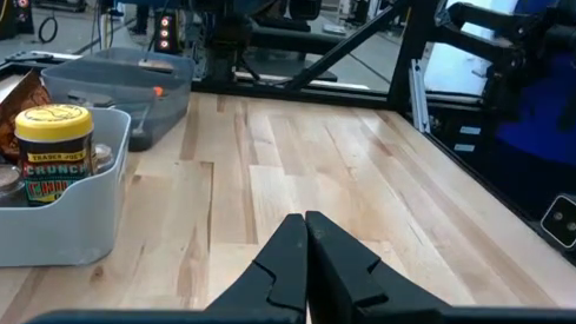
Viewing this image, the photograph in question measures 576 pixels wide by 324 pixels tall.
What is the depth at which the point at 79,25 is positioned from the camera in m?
4.986

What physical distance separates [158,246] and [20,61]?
1.831 feet

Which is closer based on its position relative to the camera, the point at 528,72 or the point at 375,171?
the point at 375,171

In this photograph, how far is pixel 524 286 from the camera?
353 mm

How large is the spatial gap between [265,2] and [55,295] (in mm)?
392

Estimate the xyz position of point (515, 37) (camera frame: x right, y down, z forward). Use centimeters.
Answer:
(43.4, -24.0, 75.0)

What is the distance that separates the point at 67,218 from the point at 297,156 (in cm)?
31.9

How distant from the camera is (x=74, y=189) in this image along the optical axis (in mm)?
246

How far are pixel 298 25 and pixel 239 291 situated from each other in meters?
1.169

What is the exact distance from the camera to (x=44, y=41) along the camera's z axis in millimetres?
4151

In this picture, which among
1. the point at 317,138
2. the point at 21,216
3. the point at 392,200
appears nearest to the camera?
the point at 21,216

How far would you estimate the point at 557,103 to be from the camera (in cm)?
81.6

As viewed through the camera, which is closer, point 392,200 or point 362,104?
point 392,200

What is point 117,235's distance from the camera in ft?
1.066

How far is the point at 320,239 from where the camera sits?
0.282 feet

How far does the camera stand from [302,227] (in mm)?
94

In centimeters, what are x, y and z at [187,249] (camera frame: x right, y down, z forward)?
(-8.6, 7.5, 32.3)

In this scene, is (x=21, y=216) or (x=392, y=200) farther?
(x=392, y=200)

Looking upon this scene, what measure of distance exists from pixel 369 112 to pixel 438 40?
0.202 metres

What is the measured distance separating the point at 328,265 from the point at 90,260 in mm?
274

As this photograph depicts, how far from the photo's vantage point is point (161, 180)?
1.357 feet

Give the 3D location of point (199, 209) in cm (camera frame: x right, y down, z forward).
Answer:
(-8.9, 4.7, 37.9)

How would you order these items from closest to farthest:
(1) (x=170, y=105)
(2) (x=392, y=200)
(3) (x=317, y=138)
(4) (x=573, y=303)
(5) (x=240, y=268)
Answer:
(5) (x=240, y=268) < (4) (x=573, y=303) < (2) (x=392, y=200) < (1) (x=170, y=105) < (3) (x=317, y=138)
